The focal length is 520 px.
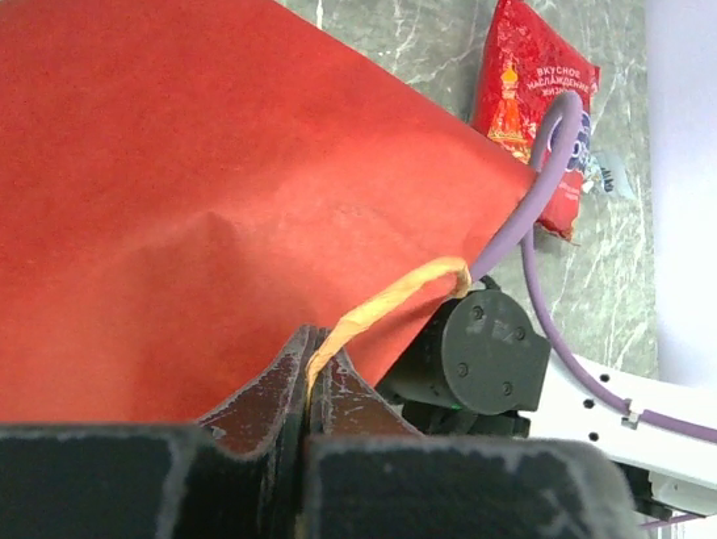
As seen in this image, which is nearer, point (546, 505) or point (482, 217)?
point (546, 505)

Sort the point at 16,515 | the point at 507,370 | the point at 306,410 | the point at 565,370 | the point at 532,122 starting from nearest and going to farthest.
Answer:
the point at 16,515, the point at 306,410, the point at 507,370, the point at 565,370, the point at 532,122

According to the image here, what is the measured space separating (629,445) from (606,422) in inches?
0.62

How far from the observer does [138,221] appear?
153 mm

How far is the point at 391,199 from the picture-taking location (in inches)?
6.59

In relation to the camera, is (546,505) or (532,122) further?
(532,122)

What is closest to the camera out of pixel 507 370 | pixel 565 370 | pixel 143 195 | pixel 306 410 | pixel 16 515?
pixel 16 515

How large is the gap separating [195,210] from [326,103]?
0.061 m

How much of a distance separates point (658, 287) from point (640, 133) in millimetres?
247

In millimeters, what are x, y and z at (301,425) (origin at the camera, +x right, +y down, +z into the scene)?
(-9, 26, 84)

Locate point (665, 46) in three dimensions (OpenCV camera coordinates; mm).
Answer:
(497, -361, 847)

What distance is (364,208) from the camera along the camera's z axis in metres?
0.165

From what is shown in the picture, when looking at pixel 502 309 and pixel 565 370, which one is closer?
pixel 502 309

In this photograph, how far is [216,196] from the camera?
0.157 m

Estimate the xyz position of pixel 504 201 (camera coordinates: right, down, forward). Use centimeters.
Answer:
(4.9, -2.3, 17.5)

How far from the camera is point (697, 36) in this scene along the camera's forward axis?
31.91 inches

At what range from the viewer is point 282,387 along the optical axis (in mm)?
98

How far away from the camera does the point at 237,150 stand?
0.166 metres

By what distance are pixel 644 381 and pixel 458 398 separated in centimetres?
13.5

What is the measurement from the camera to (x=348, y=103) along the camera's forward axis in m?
0.181

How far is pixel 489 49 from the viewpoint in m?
0.515

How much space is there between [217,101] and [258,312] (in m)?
0.076

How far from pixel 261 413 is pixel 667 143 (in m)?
0.938
